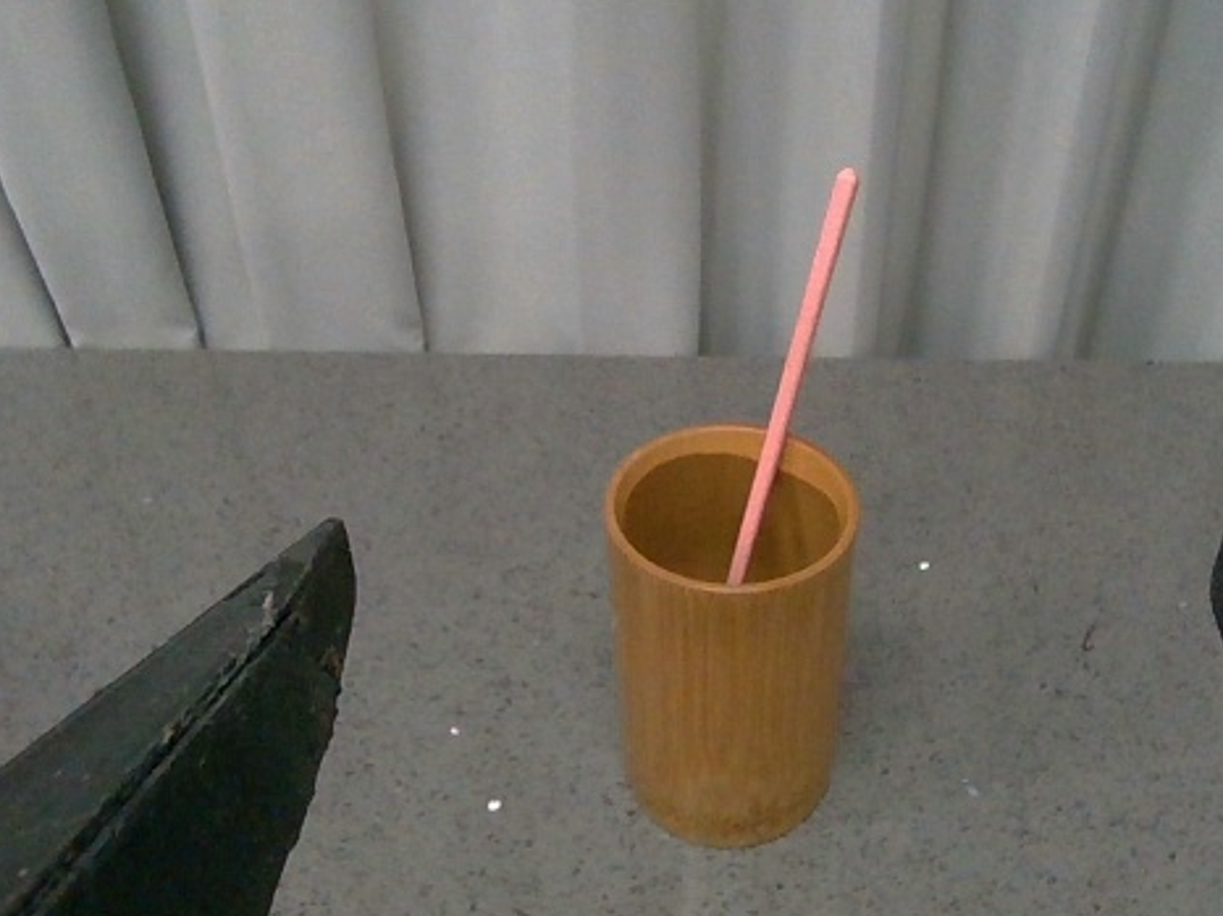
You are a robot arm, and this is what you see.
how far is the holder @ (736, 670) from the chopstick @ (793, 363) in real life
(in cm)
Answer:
Close to 10.3 centimeters.
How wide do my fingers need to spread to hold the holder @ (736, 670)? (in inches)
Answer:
Approximately 2.9 inches.
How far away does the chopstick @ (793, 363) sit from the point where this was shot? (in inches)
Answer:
That's 14.2 inches.
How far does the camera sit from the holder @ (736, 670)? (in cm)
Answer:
The holder @ (736, 670) sits about 32.4 centimeters away.
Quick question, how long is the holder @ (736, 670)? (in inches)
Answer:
Best guess, 5.9 inches.
